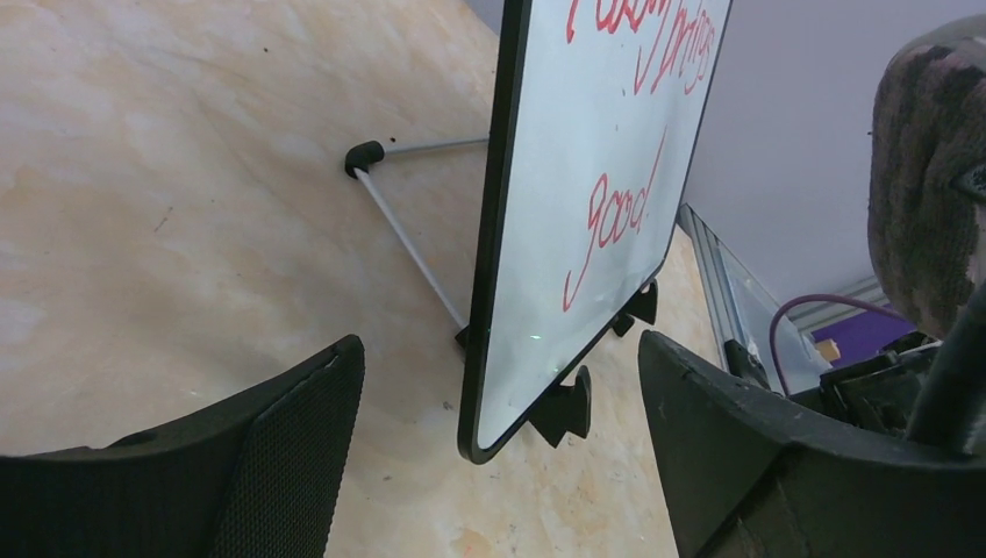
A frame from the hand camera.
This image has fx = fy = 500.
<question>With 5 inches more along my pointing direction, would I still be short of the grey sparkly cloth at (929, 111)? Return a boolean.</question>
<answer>False</answer>
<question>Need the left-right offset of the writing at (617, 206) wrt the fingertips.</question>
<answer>2.2 inches right.</answer>
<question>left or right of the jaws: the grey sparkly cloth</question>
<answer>Right.</answer>
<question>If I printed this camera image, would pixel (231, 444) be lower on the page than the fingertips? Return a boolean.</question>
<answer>True.</answer>
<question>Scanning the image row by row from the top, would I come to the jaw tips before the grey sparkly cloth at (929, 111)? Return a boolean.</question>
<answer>False.</answer>
